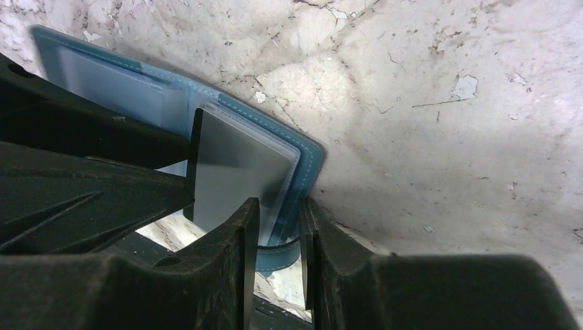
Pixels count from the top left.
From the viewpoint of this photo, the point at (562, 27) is 8 centimetres away.
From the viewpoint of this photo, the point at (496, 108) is 9 centimetres away.
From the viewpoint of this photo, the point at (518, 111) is 9 centimetres away.
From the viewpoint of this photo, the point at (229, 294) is 7 centimetres away.
